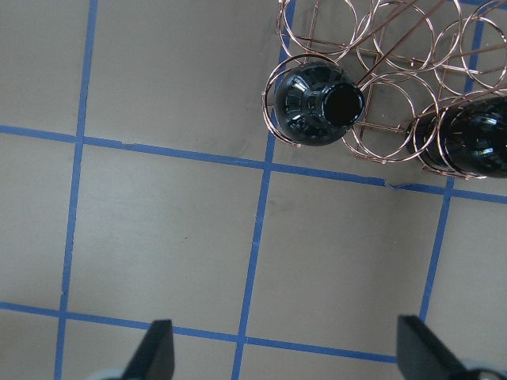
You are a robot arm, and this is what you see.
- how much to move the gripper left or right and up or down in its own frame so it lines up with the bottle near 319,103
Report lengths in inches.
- right by 1.1 in, up by 4.0 in
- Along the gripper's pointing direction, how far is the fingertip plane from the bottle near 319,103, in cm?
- 7.4 cm
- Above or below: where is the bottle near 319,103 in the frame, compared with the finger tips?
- above
